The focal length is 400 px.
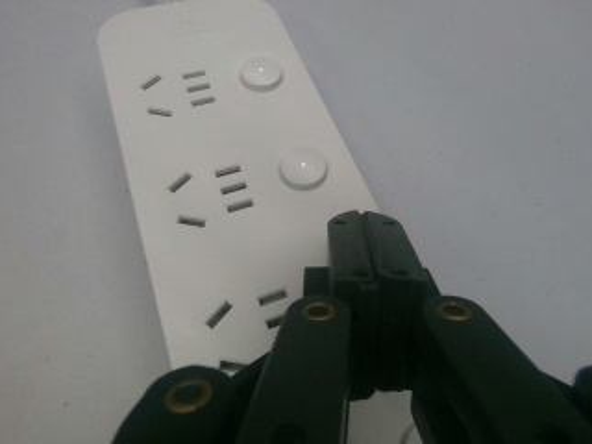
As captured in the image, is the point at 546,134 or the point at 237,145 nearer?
the point at 237,145

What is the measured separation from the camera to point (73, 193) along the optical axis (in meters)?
0.151

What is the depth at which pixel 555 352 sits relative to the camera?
13.3 centimetres

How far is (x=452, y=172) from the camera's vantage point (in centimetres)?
16.5

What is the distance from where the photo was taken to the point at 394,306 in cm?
7.4

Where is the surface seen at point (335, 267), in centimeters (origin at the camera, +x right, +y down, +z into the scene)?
(0.8, 0.9, 7.8)

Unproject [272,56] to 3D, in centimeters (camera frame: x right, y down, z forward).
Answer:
(-0.8, -6.0, 14.6)

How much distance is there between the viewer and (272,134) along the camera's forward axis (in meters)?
0.130

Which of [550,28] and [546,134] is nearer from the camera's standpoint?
[546,134]

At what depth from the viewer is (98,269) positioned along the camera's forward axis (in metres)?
0.139

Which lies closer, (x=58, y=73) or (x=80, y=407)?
(x=80, y=407)

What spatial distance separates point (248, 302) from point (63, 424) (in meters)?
0.067

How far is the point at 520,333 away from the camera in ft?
0.443

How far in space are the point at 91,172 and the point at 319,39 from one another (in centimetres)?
12.1

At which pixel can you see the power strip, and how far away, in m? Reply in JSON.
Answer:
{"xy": [202, 185], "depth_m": 0.120}

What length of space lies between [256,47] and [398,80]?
0.075 m

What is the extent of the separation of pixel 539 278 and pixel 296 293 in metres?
0.099

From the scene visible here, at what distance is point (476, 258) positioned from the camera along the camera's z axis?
14.7 centimetres
